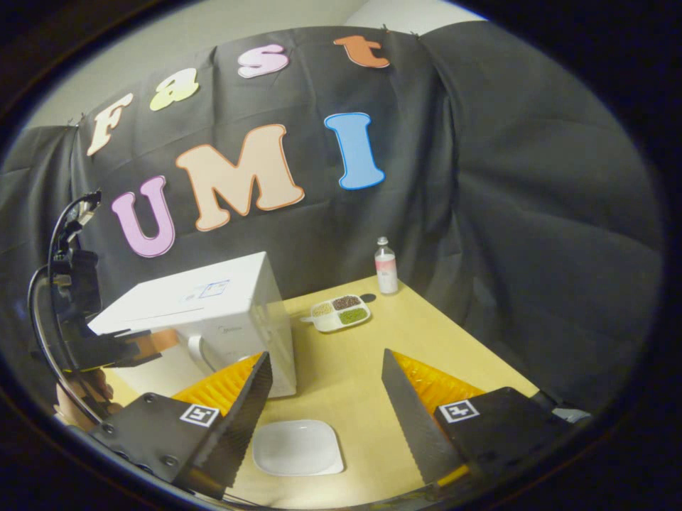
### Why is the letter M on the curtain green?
It isn't green; it's peach-orange.

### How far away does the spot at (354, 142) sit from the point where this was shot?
Roughly 63.4 cm.

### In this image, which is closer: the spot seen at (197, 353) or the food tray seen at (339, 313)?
The spot seen at (197, 353) is nearer.

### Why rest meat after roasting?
Resting lets the juices settle so the meat stays moist when it is cut.

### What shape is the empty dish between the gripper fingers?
It is roughly rectangular with rounded corners.

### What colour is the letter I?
Blue

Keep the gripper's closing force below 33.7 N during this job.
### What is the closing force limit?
33.7 N

